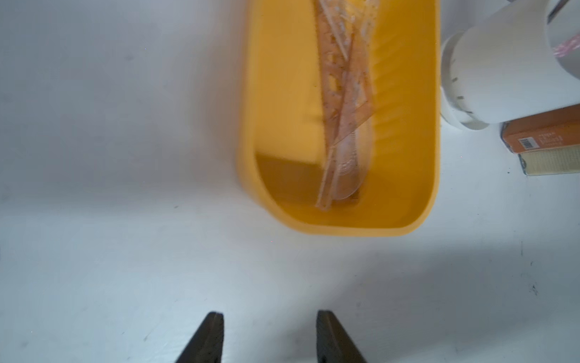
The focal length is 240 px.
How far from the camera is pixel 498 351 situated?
0.344 meters

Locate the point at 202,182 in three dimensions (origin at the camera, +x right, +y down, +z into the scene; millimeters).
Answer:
(-69, 1, 183)

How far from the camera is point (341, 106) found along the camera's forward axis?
231mm

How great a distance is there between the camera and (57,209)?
142 mm

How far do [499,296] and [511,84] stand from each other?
0.886 ft

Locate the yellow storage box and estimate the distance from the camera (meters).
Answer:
(410,125), 0.224 meters

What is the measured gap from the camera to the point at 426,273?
0.951ft

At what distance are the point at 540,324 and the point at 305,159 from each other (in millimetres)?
472

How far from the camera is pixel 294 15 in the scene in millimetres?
226

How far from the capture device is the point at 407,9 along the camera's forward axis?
237 millimetres

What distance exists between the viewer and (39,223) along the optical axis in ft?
0.450

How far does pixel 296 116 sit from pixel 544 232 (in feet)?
1.564

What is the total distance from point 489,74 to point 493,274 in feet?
0.827

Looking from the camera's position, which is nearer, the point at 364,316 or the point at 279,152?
the point at 279,152

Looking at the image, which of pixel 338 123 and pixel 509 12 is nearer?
pixel 338 123

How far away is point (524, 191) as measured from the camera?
40.3 centimetres

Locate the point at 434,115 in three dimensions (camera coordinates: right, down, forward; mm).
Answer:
(118, -51, 207)

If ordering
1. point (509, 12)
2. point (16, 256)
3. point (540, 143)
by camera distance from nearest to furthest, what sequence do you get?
1. point (16, 256)
2. point (509, 12)
3. point (540, 143)
